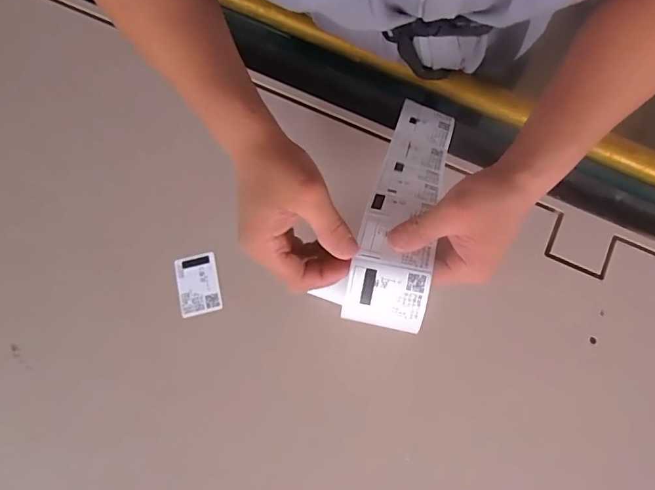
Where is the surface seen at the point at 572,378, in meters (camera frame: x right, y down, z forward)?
(0.389, 0.213, 0.716)

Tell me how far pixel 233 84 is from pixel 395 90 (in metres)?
0.320

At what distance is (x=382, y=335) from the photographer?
83.8 centimetres

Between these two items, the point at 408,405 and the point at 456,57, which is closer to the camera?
the point at 456,57

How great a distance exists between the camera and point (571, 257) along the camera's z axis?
475 millimetres

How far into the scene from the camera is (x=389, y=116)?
63.3 cm

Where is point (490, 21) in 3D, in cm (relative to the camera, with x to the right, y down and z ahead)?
(12.9, -17.8, 35.4)

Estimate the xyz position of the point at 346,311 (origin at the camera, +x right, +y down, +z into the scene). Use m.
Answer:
(0.016, 0.051, 0.369)

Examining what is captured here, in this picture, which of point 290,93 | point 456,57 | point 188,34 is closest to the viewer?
point 188,34

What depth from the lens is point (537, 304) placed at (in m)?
0.793

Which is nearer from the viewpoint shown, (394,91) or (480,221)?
(480,221)

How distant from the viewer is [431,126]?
1.687 ft

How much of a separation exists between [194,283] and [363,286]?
8.87 inches

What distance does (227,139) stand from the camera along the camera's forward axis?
356 millimetres

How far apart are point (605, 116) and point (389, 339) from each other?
579 millimetres

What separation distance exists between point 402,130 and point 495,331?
457 mm

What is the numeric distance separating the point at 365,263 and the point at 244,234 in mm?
89

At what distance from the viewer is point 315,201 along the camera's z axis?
341 millimetres

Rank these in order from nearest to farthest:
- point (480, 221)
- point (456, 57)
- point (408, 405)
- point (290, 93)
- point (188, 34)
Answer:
point (480, 221) < point (188, 34) < point (456, 57) < point (290, 93) < point (408, 405)

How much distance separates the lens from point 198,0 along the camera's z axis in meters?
0.386

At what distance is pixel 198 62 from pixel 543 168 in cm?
27.3

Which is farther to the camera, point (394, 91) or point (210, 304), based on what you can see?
point (394, 91)

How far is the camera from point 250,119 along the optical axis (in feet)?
1.166
